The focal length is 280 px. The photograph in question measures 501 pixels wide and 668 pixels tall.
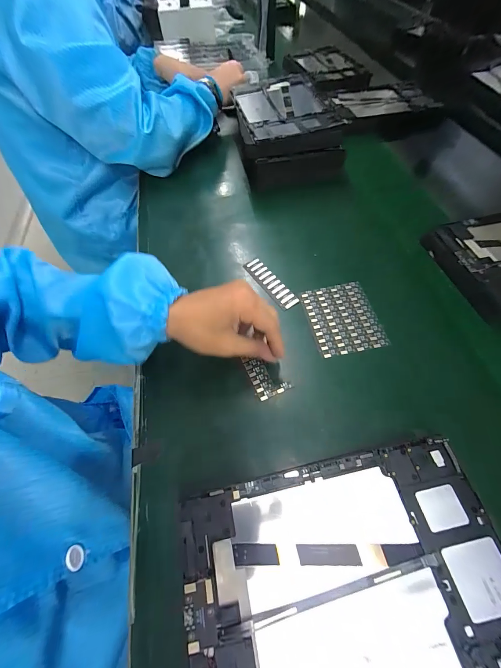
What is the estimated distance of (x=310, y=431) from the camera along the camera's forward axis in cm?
28.4

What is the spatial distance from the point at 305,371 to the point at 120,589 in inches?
11.85

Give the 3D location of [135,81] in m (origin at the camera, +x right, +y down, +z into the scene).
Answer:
(-0.176, -0.385, 0.430)

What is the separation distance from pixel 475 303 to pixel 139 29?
145.5cm

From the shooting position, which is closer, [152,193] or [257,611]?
[257,611]

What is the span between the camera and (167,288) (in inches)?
10.59

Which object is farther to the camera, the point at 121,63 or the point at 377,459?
the point at 121,63

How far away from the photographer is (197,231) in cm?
45.5

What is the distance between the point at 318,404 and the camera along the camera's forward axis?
0.982ft

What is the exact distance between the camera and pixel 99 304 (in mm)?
247

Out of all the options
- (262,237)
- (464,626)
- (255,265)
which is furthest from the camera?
(262,237)

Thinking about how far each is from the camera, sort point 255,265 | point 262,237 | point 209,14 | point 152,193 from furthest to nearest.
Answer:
1. point 209,14
2. point 152,193
3. point 262,237
4. point 255,265

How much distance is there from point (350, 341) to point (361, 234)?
0.216 meters

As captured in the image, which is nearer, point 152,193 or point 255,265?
point 255,265

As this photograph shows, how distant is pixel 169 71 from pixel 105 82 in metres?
0.295

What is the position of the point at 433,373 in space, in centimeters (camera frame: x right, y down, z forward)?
(24.8, 5.3, 38.1)

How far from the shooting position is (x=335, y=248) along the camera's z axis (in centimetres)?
44.2

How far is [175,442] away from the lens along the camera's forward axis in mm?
289

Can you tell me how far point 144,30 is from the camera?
102.9cm

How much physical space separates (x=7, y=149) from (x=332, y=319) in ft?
2.187

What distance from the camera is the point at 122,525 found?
30.6 centimetres

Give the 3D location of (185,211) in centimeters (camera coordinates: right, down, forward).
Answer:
(-11.5, -21.7, 49.7)

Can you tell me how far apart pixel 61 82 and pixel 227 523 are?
601mm
